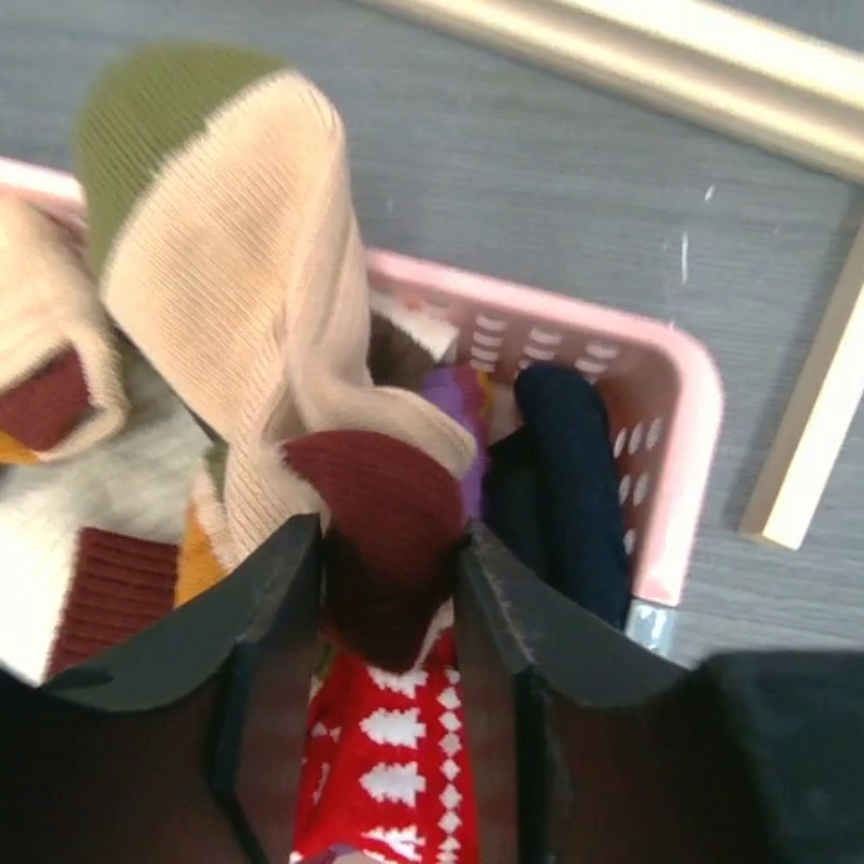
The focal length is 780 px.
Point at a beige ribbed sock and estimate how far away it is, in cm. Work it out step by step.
Pixel: (234, 287)
Edges: (152, 360), (364, 274)
Span in pixels = √((364 − 152)² + (360 − 274)²) = 229 px
Real span ≈ 4.7 cm
Depth = focal length × real span ÷ span in pixels = 780 × 4.7 ÷ 229 = 16.0 cm
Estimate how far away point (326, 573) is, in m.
0.14
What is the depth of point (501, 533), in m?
0.20
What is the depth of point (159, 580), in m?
0.19
